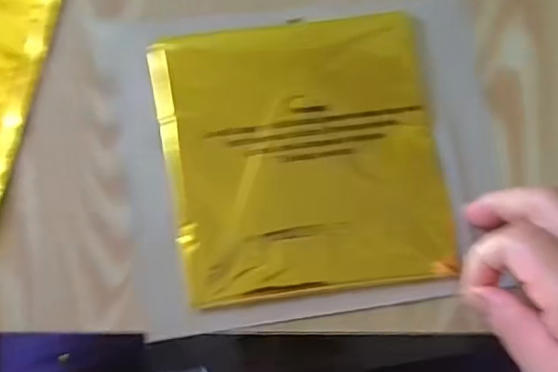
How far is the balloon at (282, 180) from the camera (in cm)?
29.5
